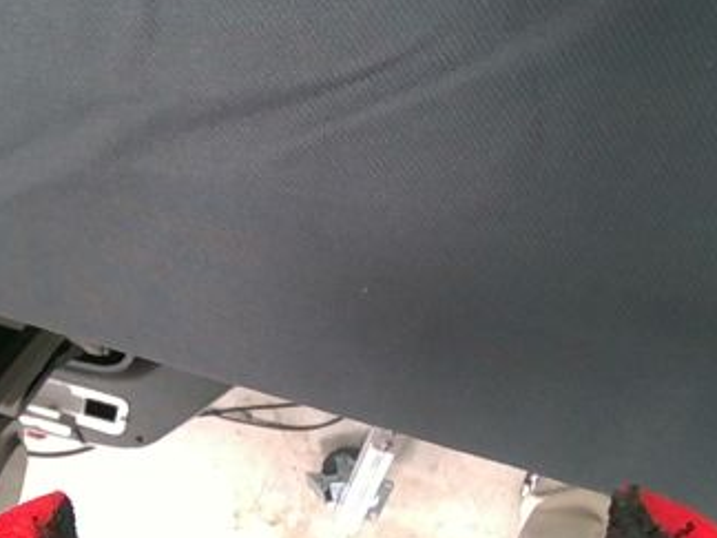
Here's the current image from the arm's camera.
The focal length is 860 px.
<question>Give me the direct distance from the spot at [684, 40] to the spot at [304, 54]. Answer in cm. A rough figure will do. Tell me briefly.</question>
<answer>Roughly 7 cm.</answer>
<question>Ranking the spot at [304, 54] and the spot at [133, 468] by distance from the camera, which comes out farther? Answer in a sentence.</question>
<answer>It's the spot at [133, 468].</answer>
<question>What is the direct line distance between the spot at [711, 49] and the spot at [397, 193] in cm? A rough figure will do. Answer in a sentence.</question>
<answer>My estimate is 6 cm.</answer>
